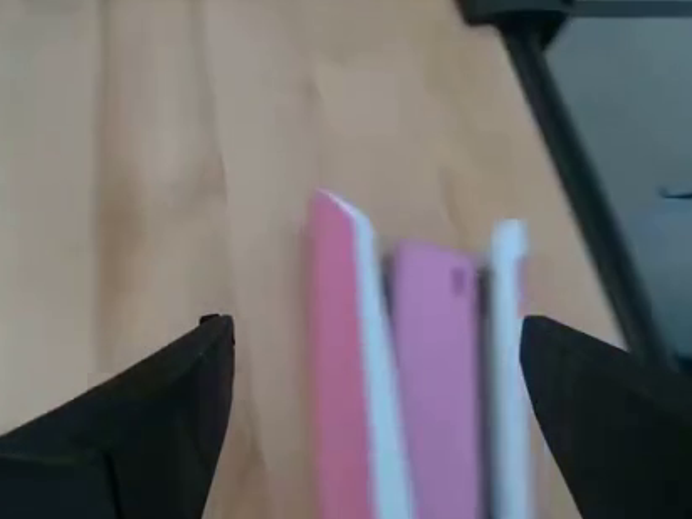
Along the camera's viewing axis, the point at column 271, row 366 is 0.190 meters out.
Along the camera's viewing axis, the point at column 101, row 279 is 0.189 meters out.
The point at column 2, row 86 sits 0.211 meters from the camera.
The distance from the camera to the point at column 629, row 328 is 0.220 meters.
The photo places the point at column 200, row 289 at a depth of 0.195 meters.
A string stretched from the point at column 200, row 289 to the point at column 629, row 328 would measure 0.169 meters.
The point at column 131, row 338 is at a depth of 0.184 meters.
